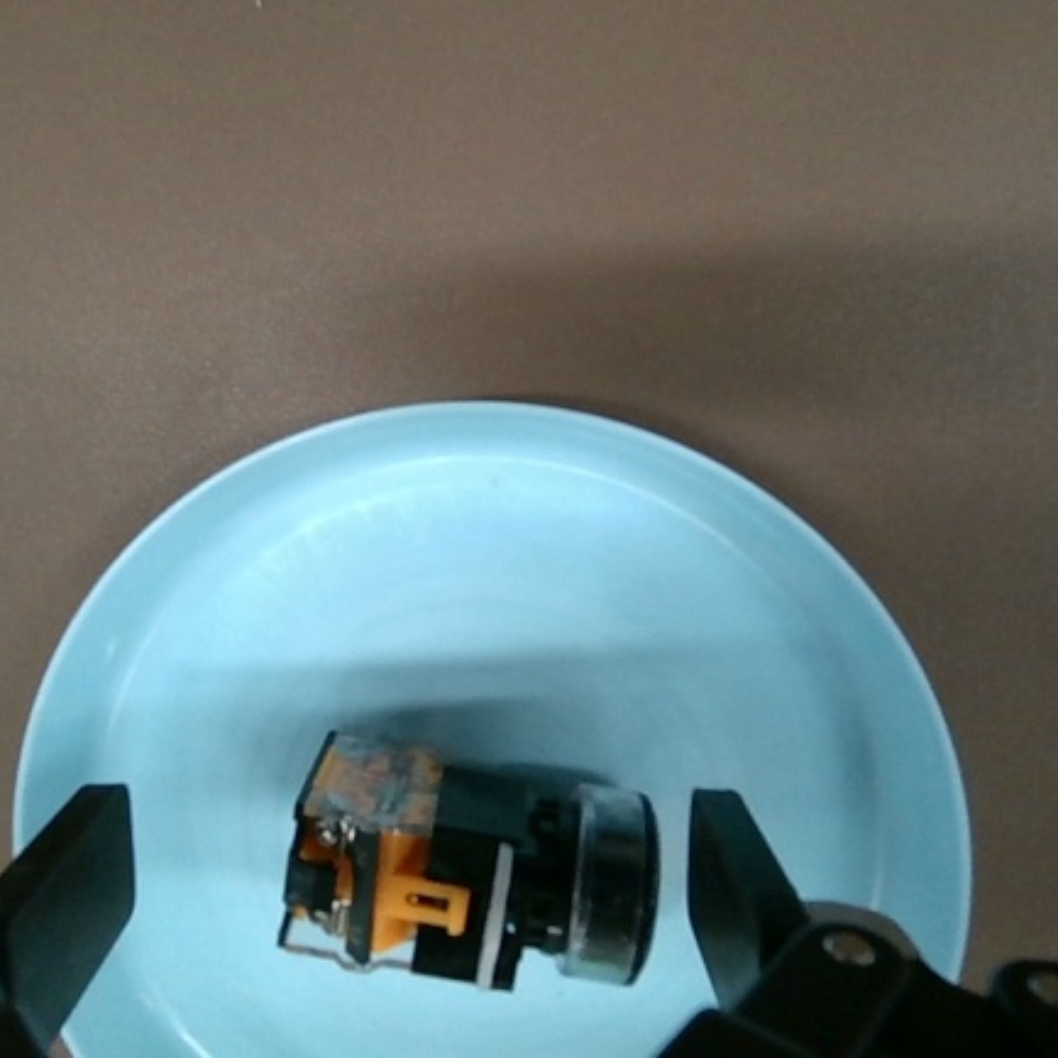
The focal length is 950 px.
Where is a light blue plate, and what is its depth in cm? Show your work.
Pixel: (502, 582)
Opposite edges: (28, 730), (944, 730)
Size in the image = 944 - 28 = 916 px
True size ≈ 17.5 cm
Distance from the camera = focal length · true size / size in the image = 950 · 17.5 / 916 = 18.1 cm
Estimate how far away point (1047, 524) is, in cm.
18.6
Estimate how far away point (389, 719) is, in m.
0.197
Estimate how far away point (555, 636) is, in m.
0.191
